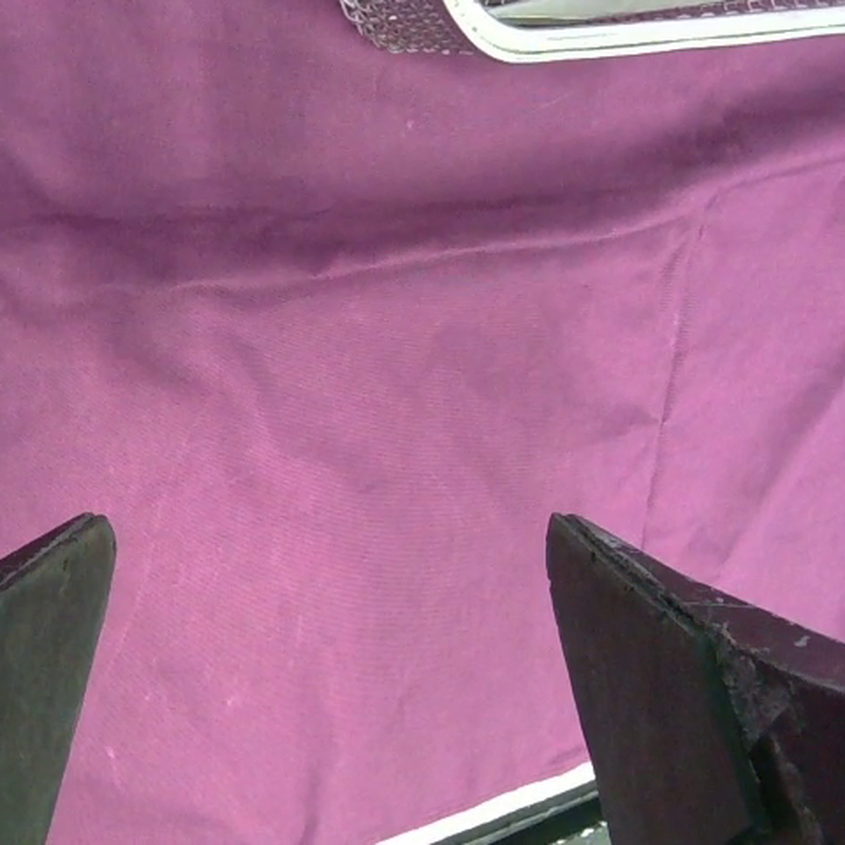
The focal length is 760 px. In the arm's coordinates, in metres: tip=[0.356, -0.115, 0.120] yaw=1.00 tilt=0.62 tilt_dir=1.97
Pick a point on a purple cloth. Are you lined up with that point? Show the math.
Purple cloth: pixel (243, 282)
Where the gripper would land if lowered straight down: (206, 376)
Offset right in the picture ≈ 0.012 m
Offset up in the picture ≈ 0.029 m
Picture right, in the arm's axes = (cos(yaw), sin(yaw)) = (cos(1.00), sin(1.00)) = (0.540, 0.841)
Picture up, in the arm's axes = (-sin(yaw), cos(yaw)) = (-0.841, 0.540)
Move = offset right * picture right + offset up * picture up = 0.012 * (0.540, 0.841) + 0.029 * (-0.841, 0.540) = (-0.018, 0.026) m
New position = tip + move = (0.356, -0.115) + (-0.018, 0.026) = (0.338, -0.089) m
Distance to move = sqrt((-0.018)^2 + 0.026^2) = 0.032 m
Lined up (within 0.02 m)? 0.032 >= 0.02, so no
